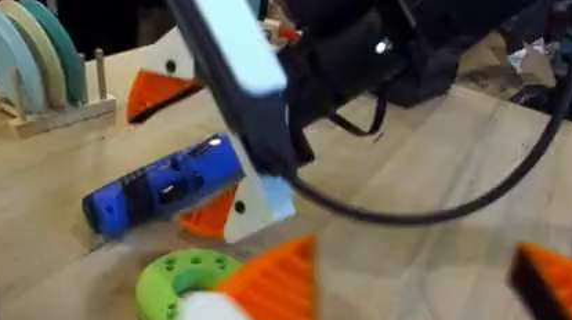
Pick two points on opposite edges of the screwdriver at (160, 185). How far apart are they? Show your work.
True size ≈ 5.1 cm
Edge pixels: (150, 162), (173, 214)
Size in the image = √((173 - 150)² + (214 - 162)²) = 57 px
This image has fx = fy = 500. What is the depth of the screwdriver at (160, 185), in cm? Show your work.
Distance = focal length · true size / size in the image = 500 · 5.1 / 57 = 44.7 cm
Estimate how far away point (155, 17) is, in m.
2.45
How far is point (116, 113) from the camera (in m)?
0.61
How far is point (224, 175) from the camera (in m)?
0.49
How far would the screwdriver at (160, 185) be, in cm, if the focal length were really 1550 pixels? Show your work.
Distance = focal length · true size / size in the image = 1550 · 5.1 / 57 = 138.7 cm
